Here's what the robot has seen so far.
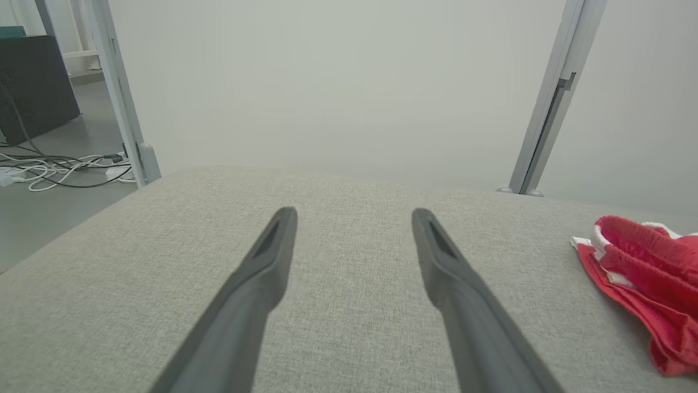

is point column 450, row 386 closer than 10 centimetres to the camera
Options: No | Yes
No
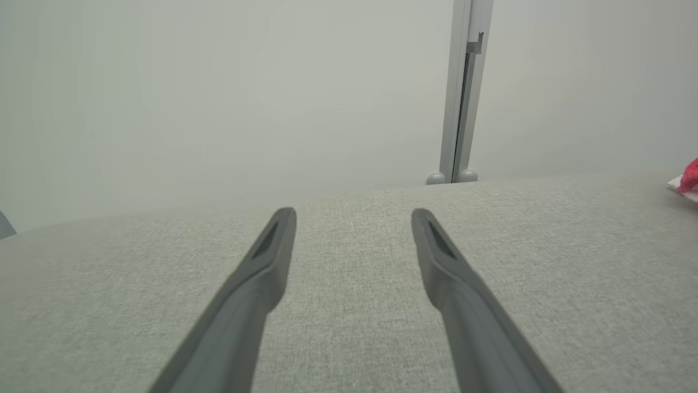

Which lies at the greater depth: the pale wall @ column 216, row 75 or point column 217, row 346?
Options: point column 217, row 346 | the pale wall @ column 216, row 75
the pale wall @ column 216, row 75
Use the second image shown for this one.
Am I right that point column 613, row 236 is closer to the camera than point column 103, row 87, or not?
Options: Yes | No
Yes
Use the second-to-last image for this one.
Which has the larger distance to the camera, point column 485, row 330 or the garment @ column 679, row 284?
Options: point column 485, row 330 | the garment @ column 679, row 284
the garment @ column 679, row 284
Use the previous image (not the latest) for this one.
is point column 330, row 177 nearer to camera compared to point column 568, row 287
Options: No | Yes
No
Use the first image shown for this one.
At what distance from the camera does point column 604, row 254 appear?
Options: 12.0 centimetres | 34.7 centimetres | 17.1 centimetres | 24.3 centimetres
24.3 centimetres
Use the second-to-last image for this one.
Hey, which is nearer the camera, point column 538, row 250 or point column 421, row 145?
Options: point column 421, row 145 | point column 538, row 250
point column 538, row 250
